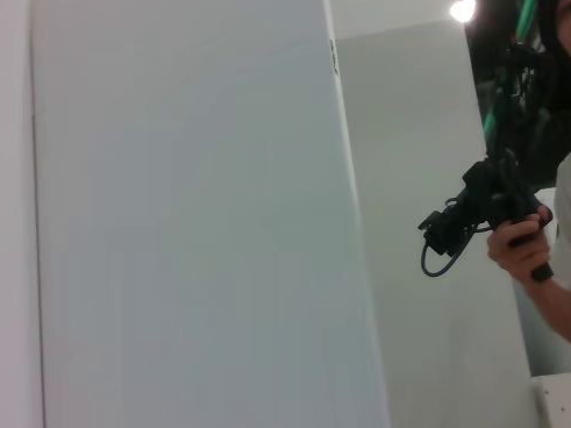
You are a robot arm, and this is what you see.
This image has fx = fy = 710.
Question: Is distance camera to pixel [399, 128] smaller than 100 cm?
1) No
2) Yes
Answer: 1) No

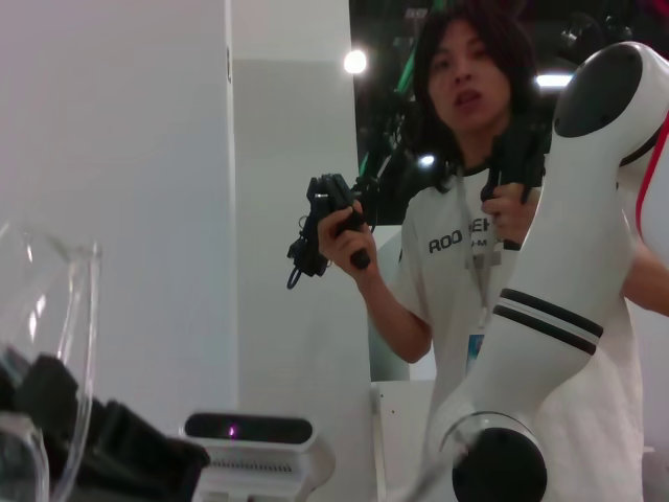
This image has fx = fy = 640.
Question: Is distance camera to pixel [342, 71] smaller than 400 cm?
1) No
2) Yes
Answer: 2) Yes

